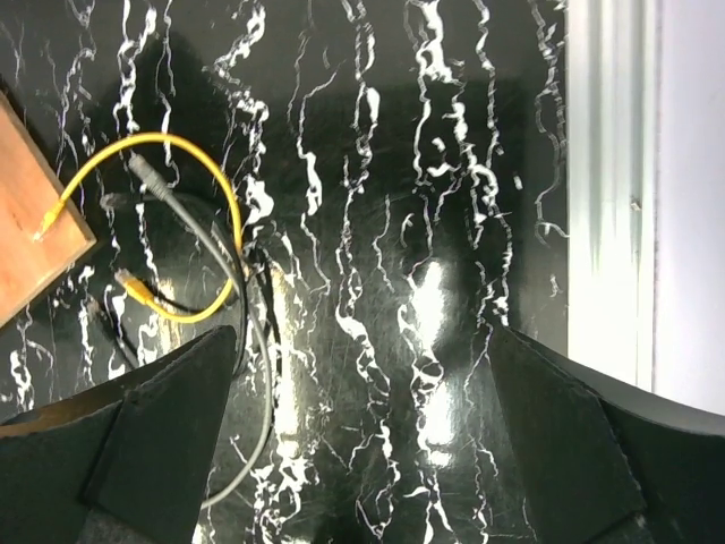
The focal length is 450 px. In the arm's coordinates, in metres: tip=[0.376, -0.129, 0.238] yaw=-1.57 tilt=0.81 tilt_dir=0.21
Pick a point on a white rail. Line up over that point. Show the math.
White rail: at (606, 183)
Where the gripper would land: (423, 277)
Error right in the image ~ 0.137 m
Error up in the image ~ 0.073 m
Image right, in the arm's axes = (cos(yaw), sin(yaw)) = (cos(-1.57), sin(-1.57)) = (0.001, -1.000)
Image up, in the arm's axes = (-sin(yaw), cos(yaw)) = (1.000, 0.001)
Move = error right * image right + error up * image up = 0.137 * (0.001, -1.000) + 0.073 * (1.000, 0.001) = (0.073, -0.137) m
Target = tip + move = (0.376, -0.129) + (0.073, -0.137) = (0.449, -0.266) m
Length of the move = sqrt(0.073**2 + (-0.137)**2) = 0.155 m
Lined up before the move (within 0.02 m)? 0.155 >= 0.02, so no
